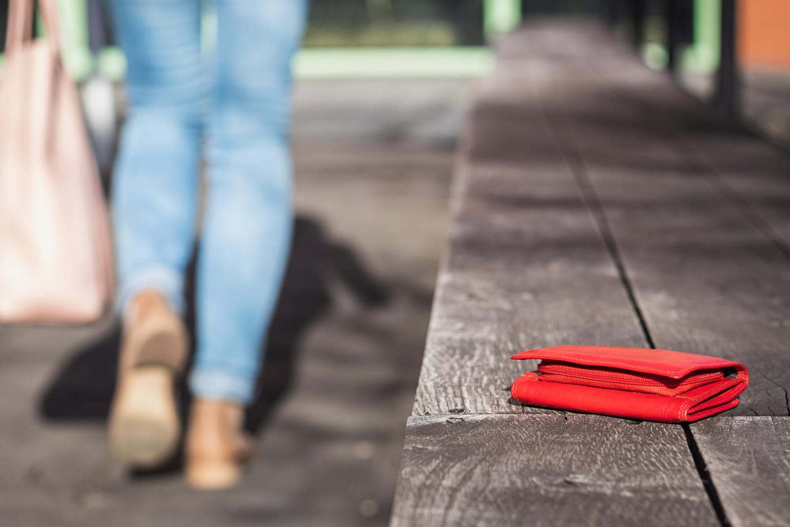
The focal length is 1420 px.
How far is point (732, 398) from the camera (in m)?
0.885
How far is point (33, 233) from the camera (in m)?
1.211
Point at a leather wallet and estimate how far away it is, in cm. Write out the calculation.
Position in the image: (631, 381)
Opposite edges: (520, 377), (745, 389)
Apparent span = √((745 − 520)² + (389 − 377)²) = 225 px
Real span ≈ 13.9 cm
Distance = focal length × real span / apparent span = 1420 × 13.9 / 225 = 87.7 cm
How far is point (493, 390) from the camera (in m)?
0.913
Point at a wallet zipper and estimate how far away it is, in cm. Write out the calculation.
Position in the image: (623, 377)
Opposite edges: (538, 371), (723, 377)
Apparent span = √((723 − 538)² + (377 − 371)²) = 185 px
Real span ≈ 11.4 cm
Distance = focal length × real span / apparent span = 1420 × 11.4 / 185 = 87.5 cm
